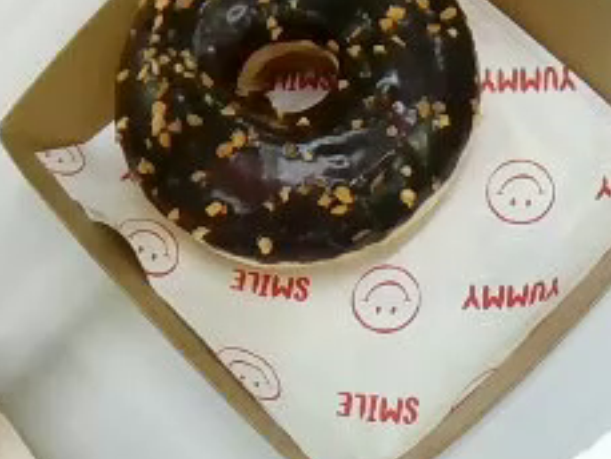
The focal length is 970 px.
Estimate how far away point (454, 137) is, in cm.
22.6
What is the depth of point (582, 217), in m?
0.235
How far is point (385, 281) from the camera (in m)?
0.244
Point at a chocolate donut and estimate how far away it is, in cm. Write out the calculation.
Pixel: (273, 188)
Edges: (129, 159), (466, 24)
Apparent span = √((466 - 129)² + (159 - 24)²) = 363 px
Actual span ≈ 9.1 cm
Depth = focal length × actual span / apparent span = 970 × 9.1 / 363 = 24.3 cm
